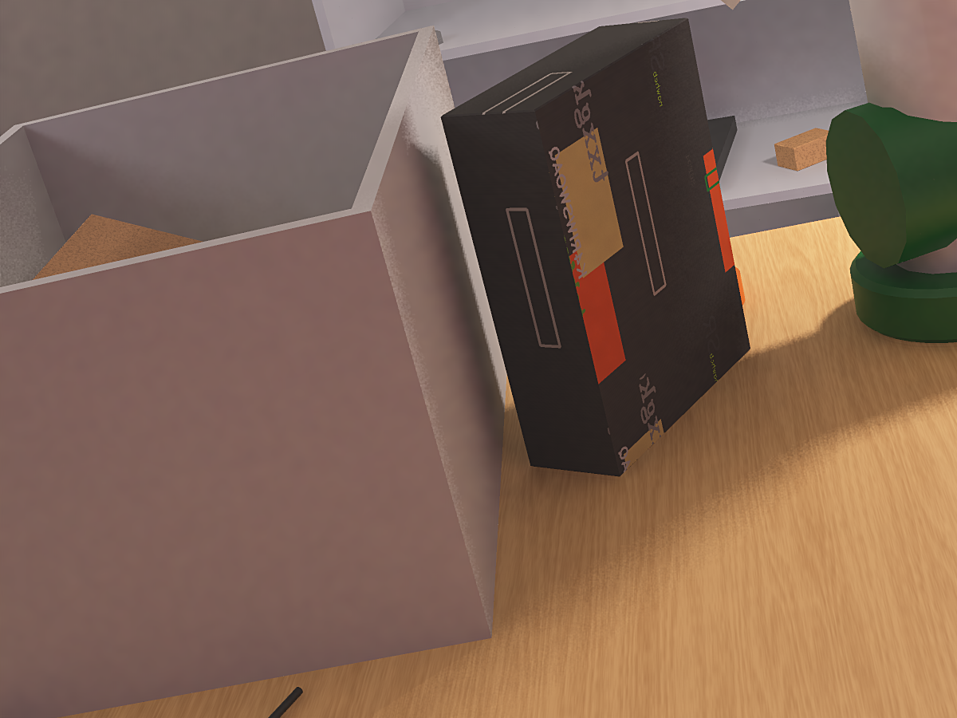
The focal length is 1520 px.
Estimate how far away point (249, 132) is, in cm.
103.9
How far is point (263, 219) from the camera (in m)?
1.064
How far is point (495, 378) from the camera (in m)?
0.953
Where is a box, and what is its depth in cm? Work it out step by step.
Position in the image: (601, 242)
Edge pixels: (559, 49), (659, 437)
Size in pixels = sqrt((659 - 559)^2 + (437 - 49)^2) = 401 px
Actual size: about 22.9 cm
Distance from the camera = focal length * actual size / size in pixels = 1520 * 22.9 / 401 = 86.8 cm
